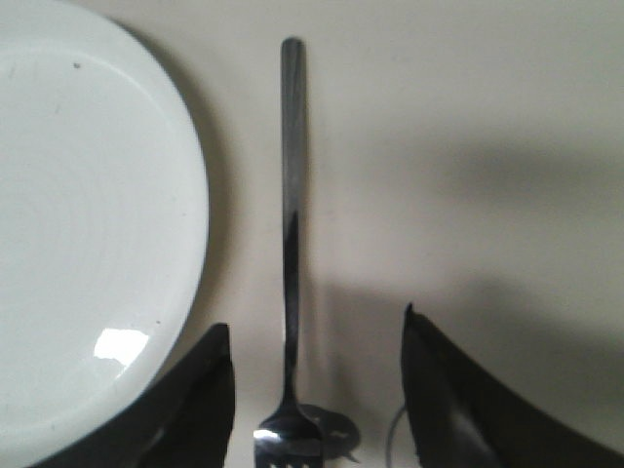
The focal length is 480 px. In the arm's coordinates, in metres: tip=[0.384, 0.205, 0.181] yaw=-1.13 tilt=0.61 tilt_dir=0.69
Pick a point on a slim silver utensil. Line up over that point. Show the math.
Slim silver utensil: at (287, 439)
Where the gripper would land: (348, 347)
Error right in the picture: about -0.023 m
Error up in the picture: about -0.030 m
Picture right, in the arm's axes = (cos(yaw), sin(yaw)) = (cos(-1.13), sin(-1.13)) = (0.427, -0.904)
Picture up, in the arm's axes = (-sin(yaw), cos(yaw)) = (0.904, 0.427)
Move = error right * picture right + error up * picture up = -0.023 * (0.427, -0.904) + (-0.030) * (0.904, 0.427) = (-0.037, 0.008) m
Target = tip + move = (0.384, 0.205) + (-0.037, 0.008) = (0.347, 0.213) m
Length of the move = sqrt((-0.037)^2 + 0.008^2) = 0.038 m
Lined up already (within 0.02 m)? 0.038 >= 0.02, so no
